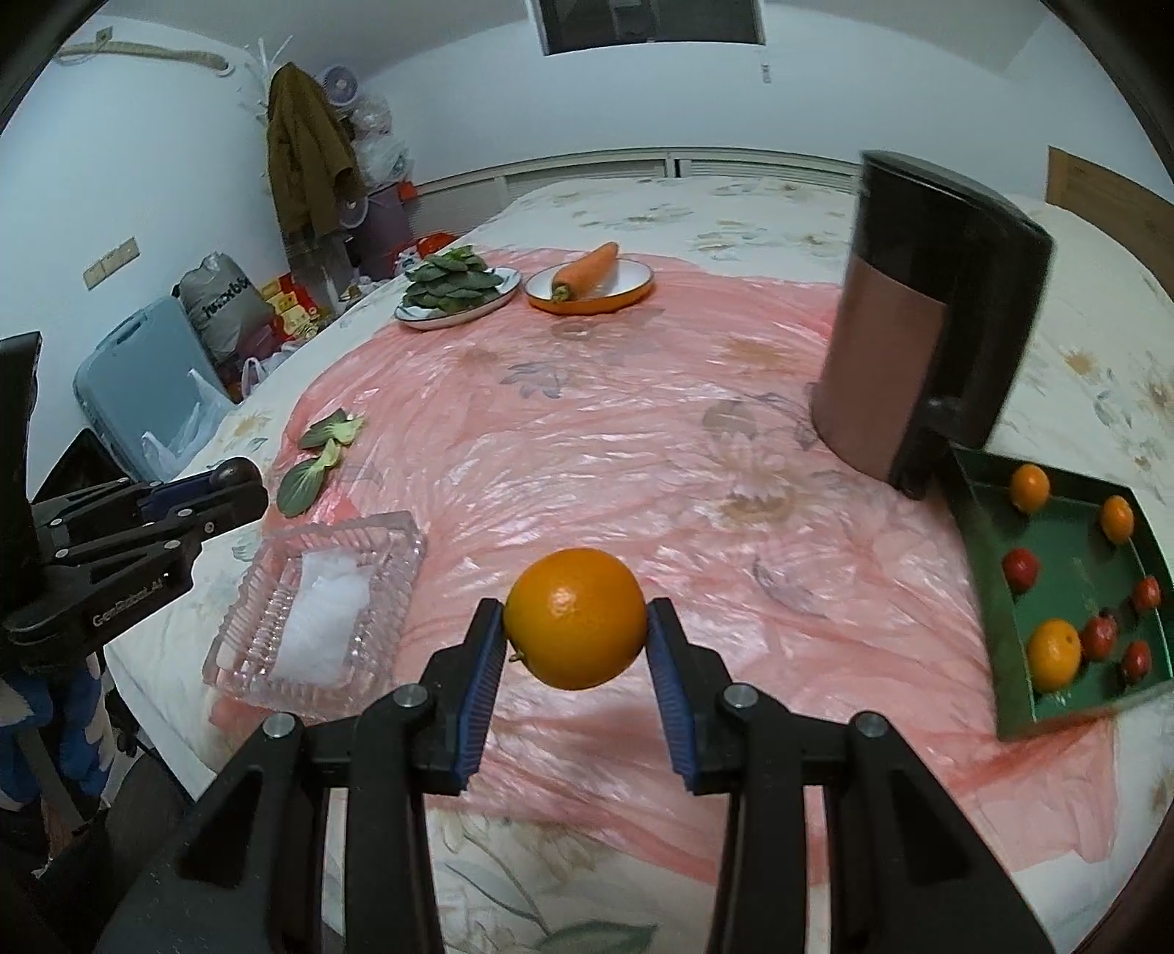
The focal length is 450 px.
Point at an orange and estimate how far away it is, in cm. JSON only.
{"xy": [577, 624], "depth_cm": 10.2}
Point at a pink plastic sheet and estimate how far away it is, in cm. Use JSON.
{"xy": [654, 435], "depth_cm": 34.0}
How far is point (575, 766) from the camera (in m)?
0.175
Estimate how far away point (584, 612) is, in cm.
10.3
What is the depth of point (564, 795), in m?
0.166
